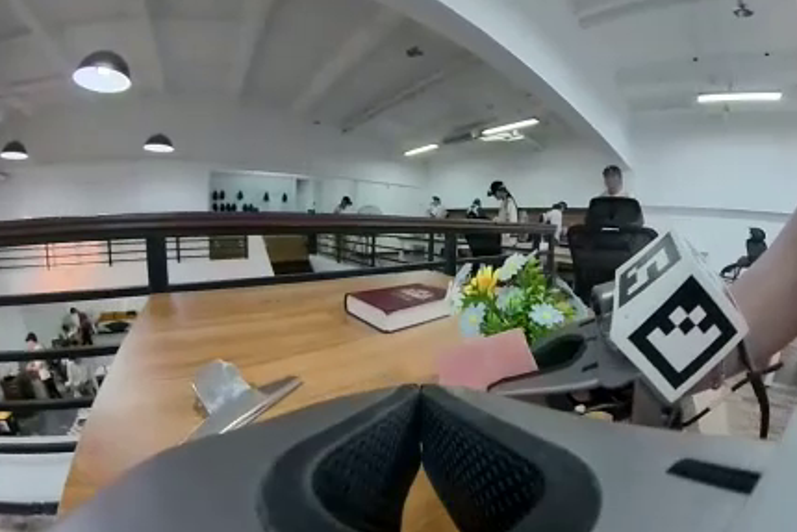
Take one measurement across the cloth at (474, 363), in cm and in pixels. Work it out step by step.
True span: about 8.4 cm
Edges: (438, 377), (527, 344)
Span in pixels = sqrt((527 - 438)^2 + (377 - 344)^2) = 95 px
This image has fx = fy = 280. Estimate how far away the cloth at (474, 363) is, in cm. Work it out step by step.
Distance from the camera = focal length * true span / span in pixels = 280 * 8.4 / 95 = 24.8 cm
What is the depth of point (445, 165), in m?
6.055
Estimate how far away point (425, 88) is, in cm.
427.6
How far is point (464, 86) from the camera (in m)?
4.163
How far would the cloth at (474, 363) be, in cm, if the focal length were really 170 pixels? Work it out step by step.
Distance from the camera = focal length * true span / span in pixels = 170 * 8.4 / 95 = 15.0 cm
